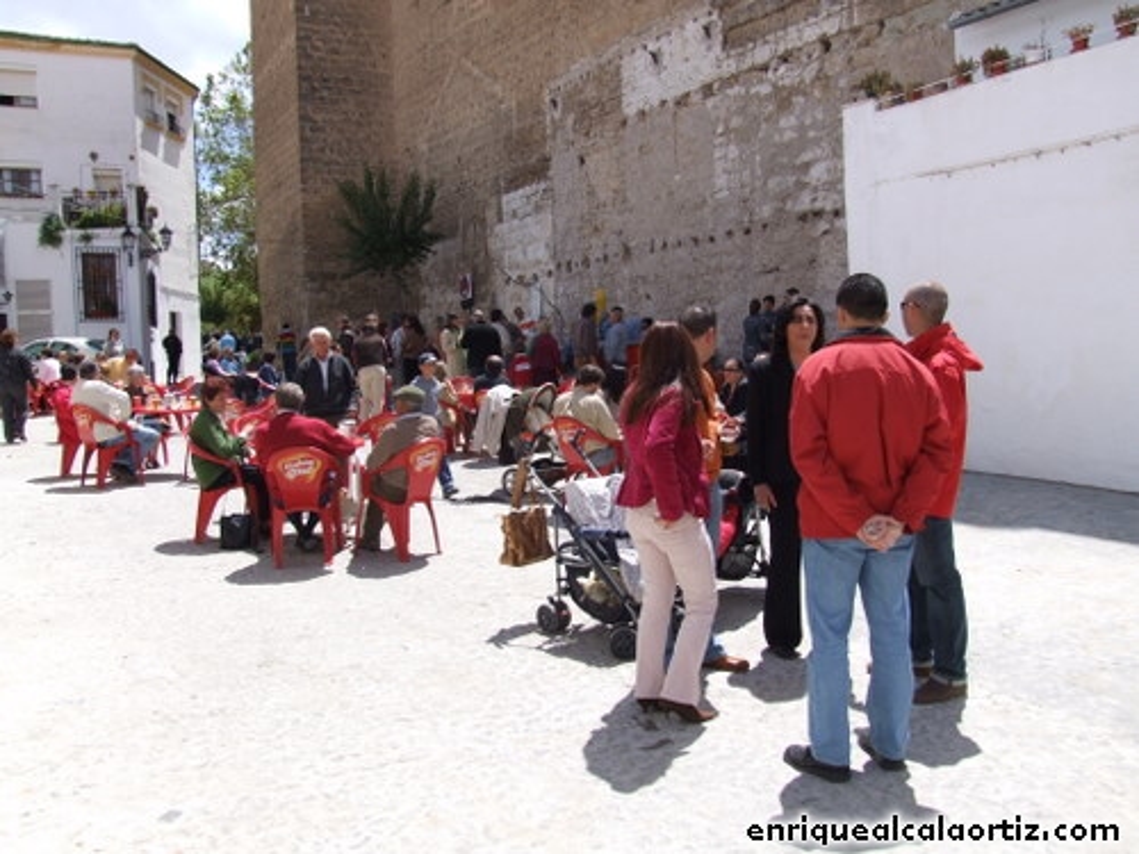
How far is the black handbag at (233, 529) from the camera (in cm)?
746.9
